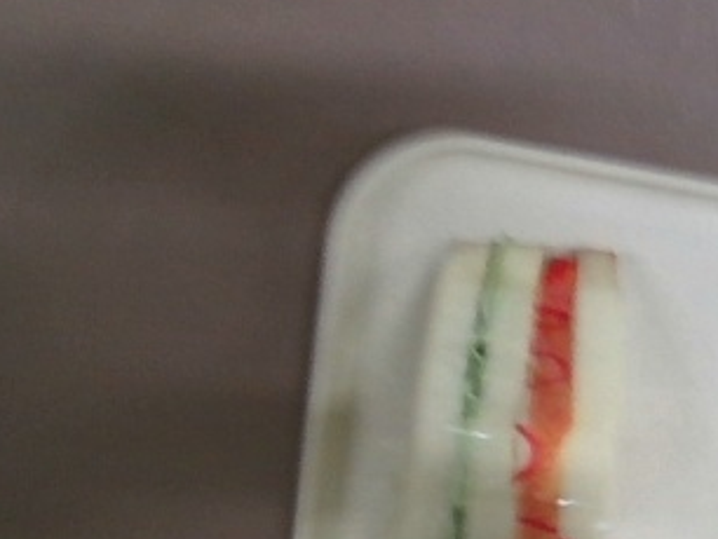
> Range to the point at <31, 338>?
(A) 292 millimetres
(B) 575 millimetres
A
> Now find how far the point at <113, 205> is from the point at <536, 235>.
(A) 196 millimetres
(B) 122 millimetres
B
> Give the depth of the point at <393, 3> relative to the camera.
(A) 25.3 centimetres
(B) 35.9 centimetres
A
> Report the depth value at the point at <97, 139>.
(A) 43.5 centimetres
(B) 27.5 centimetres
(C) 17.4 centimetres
B
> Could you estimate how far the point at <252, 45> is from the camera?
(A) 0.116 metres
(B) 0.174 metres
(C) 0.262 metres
C
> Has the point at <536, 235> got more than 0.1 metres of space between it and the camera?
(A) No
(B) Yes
B
